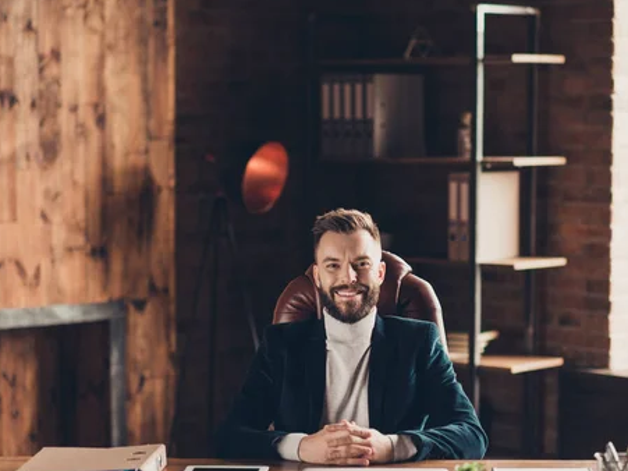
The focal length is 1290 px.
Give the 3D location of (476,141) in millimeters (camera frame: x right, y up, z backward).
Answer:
(609, 351, -4821)

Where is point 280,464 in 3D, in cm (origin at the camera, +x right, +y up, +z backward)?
(-8, -55, -309)

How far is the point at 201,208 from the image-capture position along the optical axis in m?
5.28

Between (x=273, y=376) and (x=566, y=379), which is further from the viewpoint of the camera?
(x=566, y=379)

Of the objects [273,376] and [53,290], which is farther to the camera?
[53,290]

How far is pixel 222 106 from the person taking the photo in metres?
5.29

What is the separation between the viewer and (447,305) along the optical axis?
17.8ft

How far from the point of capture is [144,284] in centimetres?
513

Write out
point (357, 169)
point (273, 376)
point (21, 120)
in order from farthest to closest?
1. point (357, 169)
2. point (21, 120)
3. point (273, 376)

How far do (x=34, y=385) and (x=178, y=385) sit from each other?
1.86 ft

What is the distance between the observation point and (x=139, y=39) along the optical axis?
5.06 metres

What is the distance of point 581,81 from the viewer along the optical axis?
5.02 m

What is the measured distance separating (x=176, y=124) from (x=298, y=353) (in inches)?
79.8

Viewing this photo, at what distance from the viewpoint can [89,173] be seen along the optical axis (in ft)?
16.2

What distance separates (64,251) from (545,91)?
1.98 m

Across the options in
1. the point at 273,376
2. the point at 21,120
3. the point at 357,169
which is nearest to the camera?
the point at 273,376

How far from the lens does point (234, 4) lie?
17.4ft

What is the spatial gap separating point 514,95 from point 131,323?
177cm

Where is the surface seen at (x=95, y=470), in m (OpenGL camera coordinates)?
(-0.49, -0.52, -2.89)

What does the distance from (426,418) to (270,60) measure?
2389mm

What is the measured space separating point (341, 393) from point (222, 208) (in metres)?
1.91

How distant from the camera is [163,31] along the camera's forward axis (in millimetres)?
5134
